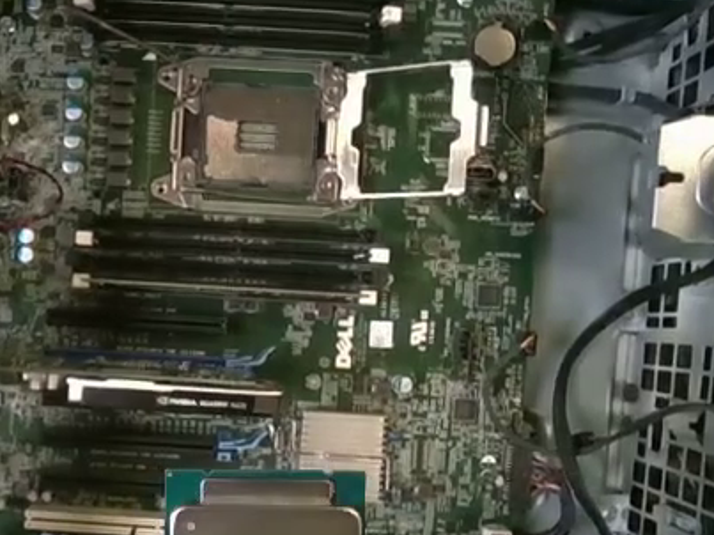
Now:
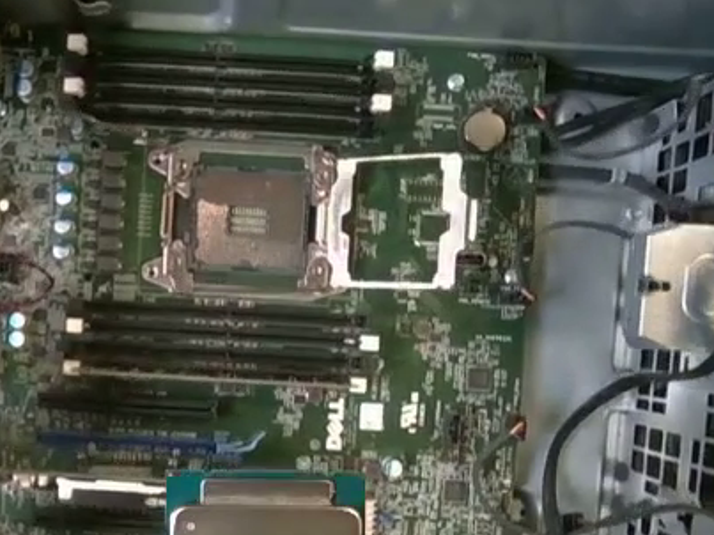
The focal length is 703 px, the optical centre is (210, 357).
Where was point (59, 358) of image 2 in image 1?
[68, 273]
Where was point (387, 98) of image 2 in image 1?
[396, 10]
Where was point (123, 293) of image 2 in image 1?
[132, 210]
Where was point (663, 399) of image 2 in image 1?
[674, 313]
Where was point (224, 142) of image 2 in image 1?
[233, 58]
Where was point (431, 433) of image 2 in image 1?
[441, 350]
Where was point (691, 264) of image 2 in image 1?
[705, 155]
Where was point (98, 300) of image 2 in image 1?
[107, 216]
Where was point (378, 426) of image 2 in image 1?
[387, 343]
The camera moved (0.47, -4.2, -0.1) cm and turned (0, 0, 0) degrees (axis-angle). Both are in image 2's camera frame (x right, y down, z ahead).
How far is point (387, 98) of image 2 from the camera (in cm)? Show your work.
In image 1: (396, 10)
Lens distortion: small
Corrected for the turn = (396, 10) rotated by (0, 0, 0) degrees = (396, 10)
Parallax in y = 10 - 98 = -88 px
Pixels from centre = 10 - 357 = -347 px
Depth = (focal length * move down - pixels from centre * move ahead) / parallax = (703 * (-4.2) - (-347) * (-0.1)) / (-88) = (-2952.6 - 34.7) / (-88) = -2987.3 / (-88) = 33.9 cm
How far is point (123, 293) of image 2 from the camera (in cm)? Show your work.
In image 1: (132, 210)
Lens distortion: small
Corrected for the turn = (132, 210) rotated by (0, 0, 0) degrees = (132, 210)
Parallax in y = 210 - 293 = -83 px
Pixels from centre = 210 - 357 = -147 px
Depth = (focal length * move down - pixels from centre * move ahead) / parallax = (703 * (-4.2) - (-147) * (-0.1)) / (-83) = (-2952.6 - 14.7) / (-83) = -2967.3 / (-83) = 35.8 cm
